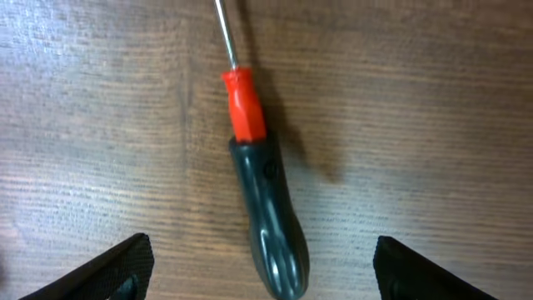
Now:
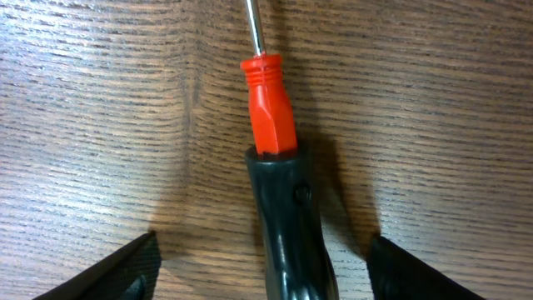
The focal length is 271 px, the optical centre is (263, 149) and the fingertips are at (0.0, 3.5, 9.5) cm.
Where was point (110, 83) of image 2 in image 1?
[123, 92]
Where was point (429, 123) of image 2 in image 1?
[370, 115]
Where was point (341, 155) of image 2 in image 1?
[305, 141]
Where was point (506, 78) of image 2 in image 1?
[426, 78]
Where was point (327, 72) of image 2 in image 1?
[289, 79]
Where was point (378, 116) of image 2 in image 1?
[330, 110]
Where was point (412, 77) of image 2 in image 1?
[354, 80]
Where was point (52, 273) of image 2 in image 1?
[79, 246]
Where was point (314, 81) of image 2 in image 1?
[279, 85]
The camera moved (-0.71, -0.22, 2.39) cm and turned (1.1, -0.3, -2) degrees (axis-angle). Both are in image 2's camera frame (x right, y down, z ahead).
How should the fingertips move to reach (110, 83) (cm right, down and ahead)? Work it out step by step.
In image 1: (123, 92)
Lens distortion: small
Corrected for the turn = (123, 92) rotated by (-1.1, 0.3, 2) degrees = (127, 93)
Shift in x = 127 − 110 = 17 px
Pixels from centre = 127 − 263 = -136 px
Depth = (focal length × move right − pixels from centre × move ahead) / shift = (271 × (-0.71) − (-136) × 2.39) / 17 = (-192.41 − (-325.04)) / 17 = 132.63 / 17 = 7.8 cm
Right of the camera = (x − centre x) × depth / focal length = (110 − 263) × 7.8 / 271 = -4.4 cm
Down from the camera = (y − centre y) × depth / focal length = (83 − 149) × 7.8 / 271 = -1.9 cm
Offset = (right, down, depth) − fingertips = (-4.4, -1.9, 7.8) − (0.0, 3.5, 9.5) = (-4.4, -5.4, -1.7) cm
If I closed now, would that point be between the fingertips? no
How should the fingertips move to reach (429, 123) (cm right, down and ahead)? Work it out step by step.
In image 1: (370, 115)
Lens distortion: small
Corrected for the turn = (370, 115) rotated by (-1.1, 0.3, 2) degrees = (372, 124)
Shift in x = 372 − 429 = -57 px
Pixels from centre = 372 − 263 = 109 px
Depth = (focal length × move right − pixels from centre × move ahead) / shift = (271 × (-0.71) − 109 × 2.39) / (-57) = (-192.41 − 260.51) / (-57) = -452.92 / (-57) = 7.9 cm
Right of the camera = (x − centre x) × depth / focal length = (429 − 263) × 7.9 / 271 = 4.8 cm
Down from the camera = (y − centre y) × depth / focal length = (123 − 149) × 7.9 / 271 = -0.8 cm
Offset = (right, down, depth) − fingertips = (4.8, -0.8, 7.9) − (0.0, 3.5, 9.5) = (4.8, -4.3, -1.6) cm
If I closed now, would that point be between the fingertips? no
